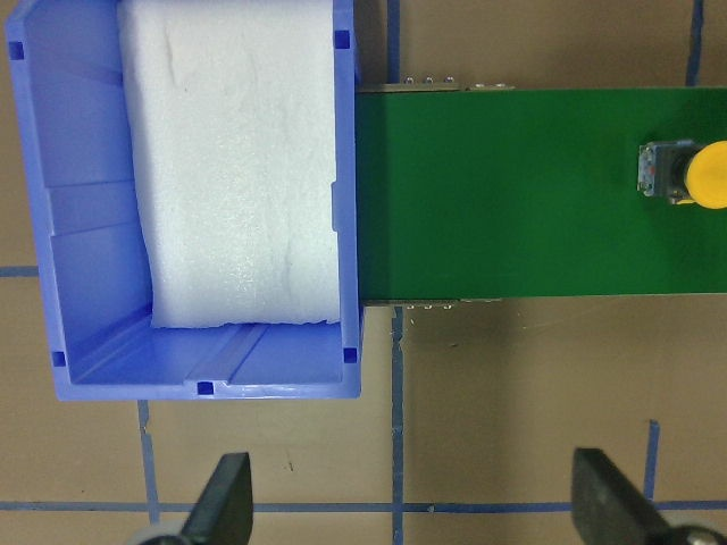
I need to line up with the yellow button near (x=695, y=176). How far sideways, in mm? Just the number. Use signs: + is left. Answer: -181
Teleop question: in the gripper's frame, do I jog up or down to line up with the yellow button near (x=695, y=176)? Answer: up
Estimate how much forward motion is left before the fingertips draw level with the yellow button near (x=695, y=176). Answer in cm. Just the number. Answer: 16.4
